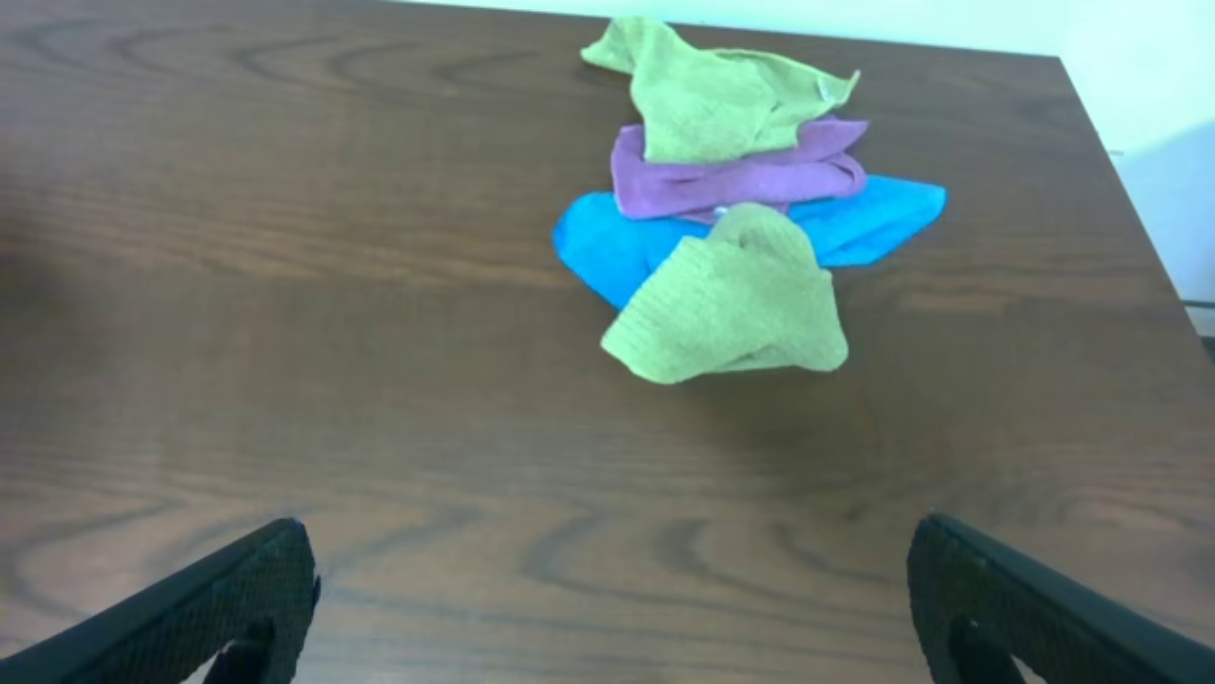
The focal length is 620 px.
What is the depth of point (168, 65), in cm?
57.5
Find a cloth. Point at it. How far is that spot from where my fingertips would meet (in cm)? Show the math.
Where the fingertips would meet: at (600, 565), depth ≈ 9.5 cm
Cloth: at (731, 310), depth ≈ 41.0 cm
Forward = object depth - fingertip depth = 41.0 - 9.5 = 31.5 cm
Right of the fingertips ≈ 8.6 cm
Down from the fingertips ≈ -5.4 cm
Total distance = √(forward² + right² + down²) = √(31.5² + 8.6² + (-5.4)²) = 33.1 cm
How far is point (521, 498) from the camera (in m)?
0.42
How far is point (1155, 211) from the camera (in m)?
0.91
